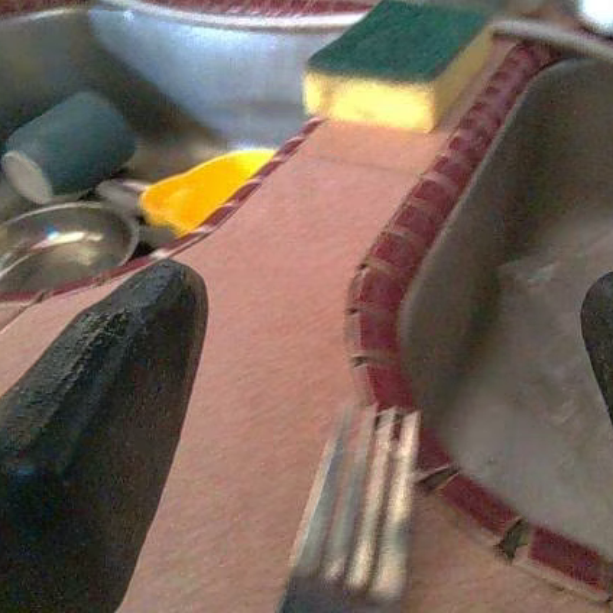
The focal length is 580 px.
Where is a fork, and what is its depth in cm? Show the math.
Location: (350, 544)
Opposite edges: (305, 507), (409, 516)
Apparent size = √((409 − 305)² + (516 − 507)²) = 104 px
True size ≈ 2.3 cm
Depth = focal length × true size ÷ apparent size = 580 × 2.3 ÷ 104 = 12.8 cm
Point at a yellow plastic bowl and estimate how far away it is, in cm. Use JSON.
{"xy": [179, 201], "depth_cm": 44.3}
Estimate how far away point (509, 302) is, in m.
0.317
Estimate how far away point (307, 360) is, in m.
0.168
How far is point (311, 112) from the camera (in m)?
0.291
